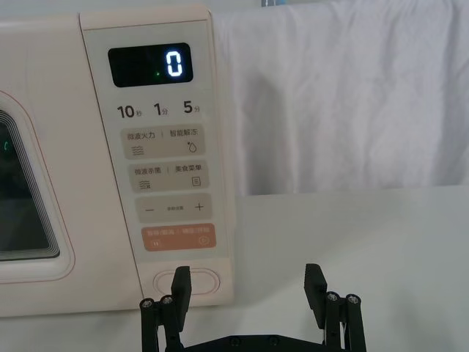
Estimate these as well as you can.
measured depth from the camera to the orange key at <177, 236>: 23.5 centimeters
